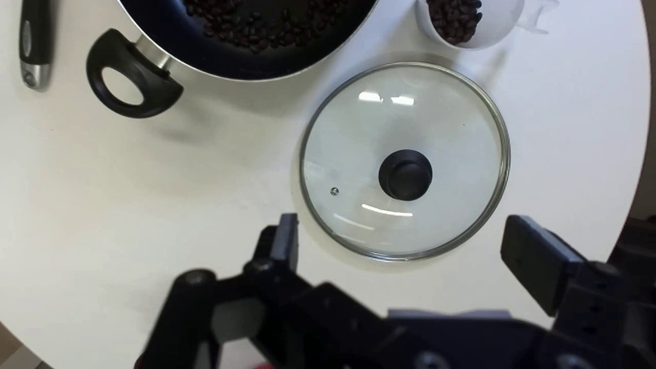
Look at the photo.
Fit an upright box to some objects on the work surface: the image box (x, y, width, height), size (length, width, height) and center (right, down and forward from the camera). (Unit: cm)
- glass pot lid: [300, 62, 210, 199]; [24.7, 24.5, 4.9]; [9.2, -1.1, 44.0] cm

